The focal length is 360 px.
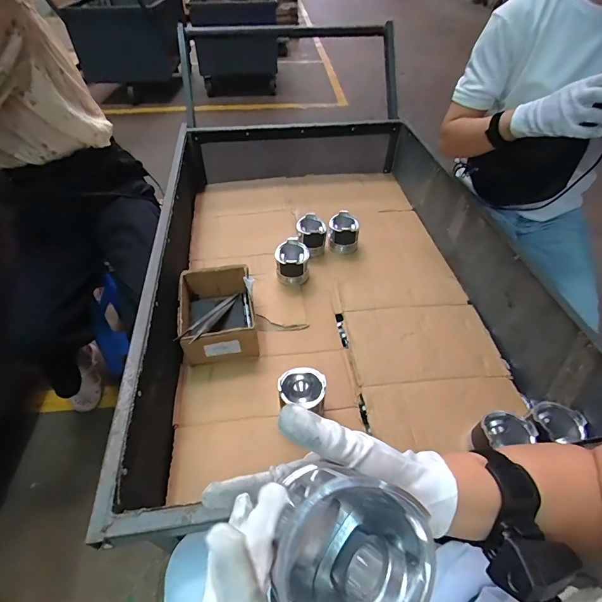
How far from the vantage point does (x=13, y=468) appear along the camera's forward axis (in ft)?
3.447

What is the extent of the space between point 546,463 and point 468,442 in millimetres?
365

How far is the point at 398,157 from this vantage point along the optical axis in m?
1.315

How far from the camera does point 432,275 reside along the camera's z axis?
39.87 inches

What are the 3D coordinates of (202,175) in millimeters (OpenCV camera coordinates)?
(-339, -429, 1239)

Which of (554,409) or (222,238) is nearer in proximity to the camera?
(554,409)

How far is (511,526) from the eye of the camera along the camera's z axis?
0.901ft

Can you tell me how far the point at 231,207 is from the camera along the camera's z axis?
118.4cm

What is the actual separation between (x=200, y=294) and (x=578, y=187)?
107.7 cm

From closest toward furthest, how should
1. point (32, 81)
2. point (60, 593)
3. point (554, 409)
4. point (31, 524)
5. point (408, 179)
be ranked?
point (554, 409) < point (32, 81) < point (60, 593) < point (31, 524) < point (408, 179)

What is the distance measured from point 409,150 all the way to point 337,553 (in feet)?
4.119

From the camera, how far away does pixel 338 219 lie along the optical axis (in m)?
1.045

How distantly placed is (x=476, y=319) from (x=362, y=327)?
0.296 metres

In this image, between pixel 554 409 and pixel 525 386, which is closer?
pixel 554 409

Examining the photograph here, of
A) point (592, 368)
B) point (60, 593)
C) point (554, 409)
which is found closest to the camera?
point (592, 368)

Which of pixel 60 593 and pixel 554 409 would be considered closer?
pixel 554 409

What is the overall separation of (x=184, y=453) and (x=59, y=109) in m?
0.781

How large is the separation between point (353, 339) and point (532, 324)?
35.7 cm

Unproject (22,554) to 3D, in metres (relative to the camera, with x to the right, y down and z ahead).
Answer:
(-0.707, 0.642, 0.919)

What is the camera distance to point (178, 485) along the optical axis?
2.010ft

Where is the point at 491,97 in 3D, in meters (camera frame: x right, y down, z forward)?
(0.467, -0.500, 0.890)

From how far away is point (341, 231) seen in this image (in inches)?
39.15

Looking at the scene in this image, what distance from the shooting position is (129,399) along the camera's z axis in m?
0.505
